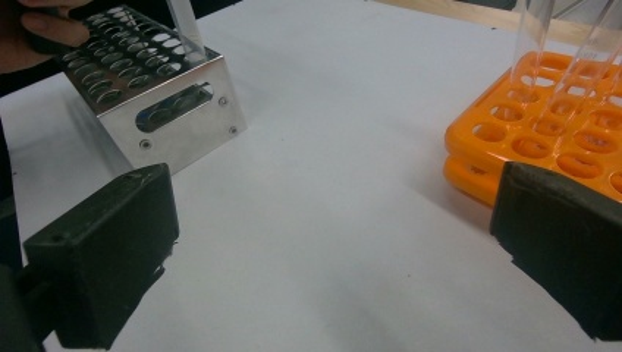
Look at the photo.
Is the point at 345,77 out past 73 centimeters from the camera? No.
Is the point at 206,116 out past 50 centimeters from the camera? No.
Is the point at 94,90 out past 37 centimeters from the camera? No.
